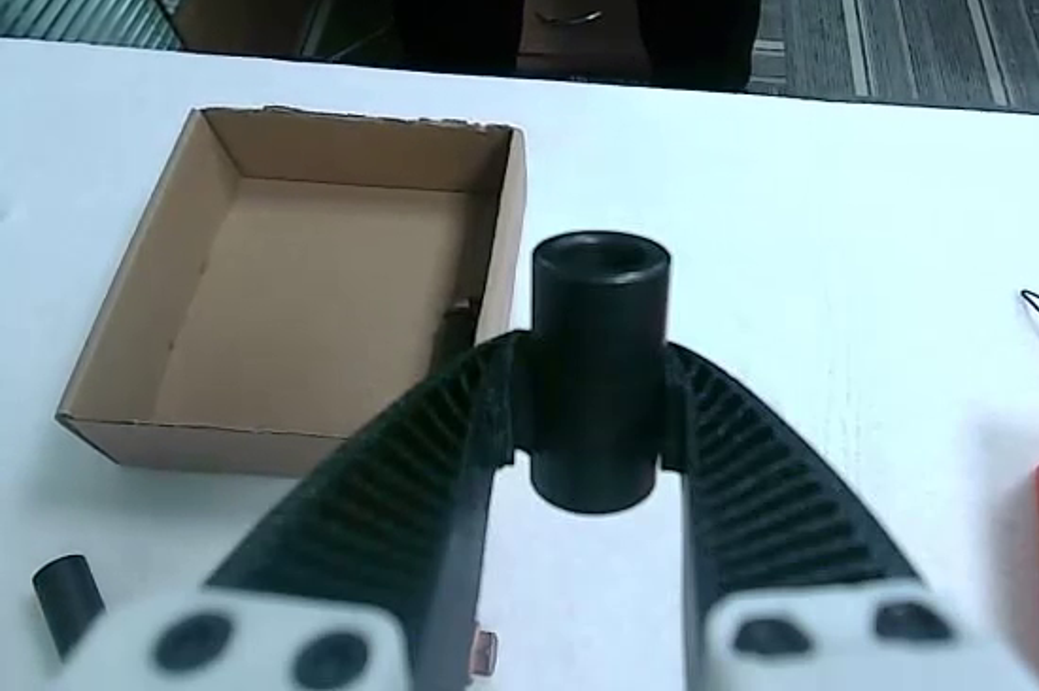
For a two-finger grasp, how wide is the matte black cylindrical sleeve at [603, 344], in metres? Roughly 0.021 m.
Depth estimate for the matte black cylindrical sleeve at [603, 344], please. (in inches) About 5.2 in from the camera.
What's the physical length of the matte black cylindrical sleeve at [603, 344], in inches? Around 1.9 in, longest side.
